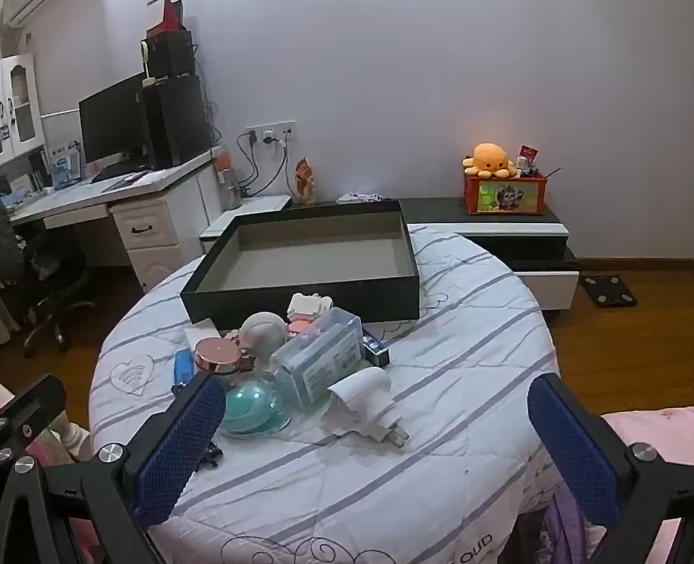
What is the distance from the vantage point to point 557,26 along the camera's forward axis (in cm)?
105.3

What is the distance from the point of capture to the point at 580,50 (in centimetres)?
108.3

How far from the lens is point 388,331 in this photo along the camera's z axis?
15.30 inches

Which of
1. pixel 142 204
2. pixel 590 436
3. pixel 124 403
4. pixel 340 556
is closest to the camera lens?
pixel 590 436

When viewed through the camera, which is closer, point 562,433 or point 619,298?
point 562,433

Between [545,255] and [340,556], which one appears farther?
[545,255]

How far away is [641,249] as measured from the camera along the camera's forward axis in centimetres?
149.5

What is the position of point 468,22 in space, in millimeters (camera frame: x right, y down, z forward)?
(473, -1061, 1135)

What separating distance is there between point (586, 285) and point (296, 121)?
1.570m

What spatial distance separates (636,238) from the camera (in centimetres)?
147.2

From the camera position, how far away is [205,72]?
1385mm

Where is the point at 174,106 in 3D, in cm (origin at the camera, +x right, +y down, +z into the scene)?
(-71.5, -70.4, 122.7)

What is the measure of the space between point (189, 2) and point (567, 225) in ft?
7.002

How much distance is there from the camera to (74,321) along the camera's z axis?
67.77 inches

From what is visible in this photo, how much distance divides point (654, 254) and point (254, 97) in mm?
2251

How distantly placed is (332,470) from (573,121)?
1.668 meters

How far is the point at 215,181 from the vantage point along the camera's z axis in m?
1.522

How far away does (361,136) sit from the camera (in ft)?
4.856

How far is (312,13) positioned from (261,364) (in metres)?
1.479

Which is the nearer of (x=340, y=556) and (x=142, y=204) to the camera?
(x=340, y=556)

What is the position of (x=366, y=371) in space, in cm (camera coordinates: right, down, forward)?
(1.5, 7.1, 28.4)

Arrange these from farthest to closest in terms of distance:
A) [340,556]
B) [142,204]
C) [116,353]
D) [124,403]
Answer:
[142,204] → [116,353] → [124,403] → [340,556]

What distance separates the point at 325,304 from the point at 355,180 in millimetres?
1318
